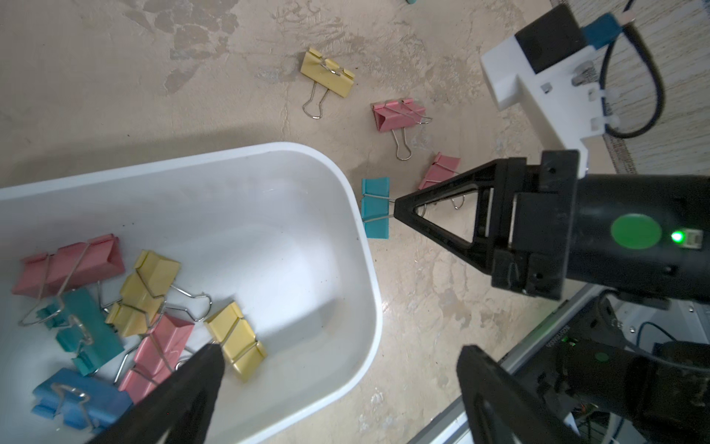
the storage box near (x=292, y=215) camera distance: 22.1 cm
point (x=538, y=43) depth estimate: 14.8 cm
point (x=511, y=88) camera range: 16.0 cm
point (x=293, y=258) z-depth: 21.8 cm
distance between point (x=511, y=88) and point (x=55, y=250): 32.1 cm
